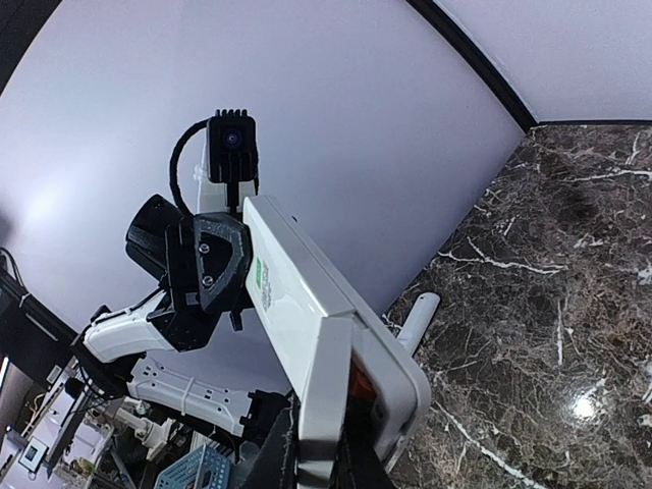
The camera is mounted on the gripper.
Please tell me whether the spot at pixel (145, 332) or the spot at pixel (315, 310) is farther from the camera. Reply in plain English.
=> the spot at pixel (145, 332)
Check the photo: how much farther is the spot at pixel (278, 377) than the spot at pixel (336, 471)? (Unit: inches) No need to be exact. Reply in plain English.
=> Something like 25 in.
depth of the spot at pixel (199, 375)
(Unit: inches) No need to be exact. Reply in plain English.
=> About 27 in.
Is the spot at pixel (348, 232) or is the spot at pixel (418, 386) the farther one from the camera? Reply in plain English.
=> The spot at pixel (348, 232) is the farther one.
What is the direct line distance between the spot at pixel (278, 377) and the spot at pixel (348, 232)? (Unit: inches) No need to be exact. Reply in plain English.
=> ~13 in
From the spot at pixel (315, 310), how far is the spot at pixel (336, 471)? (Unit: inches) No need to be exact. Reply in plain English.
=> That's roughly 2 in.
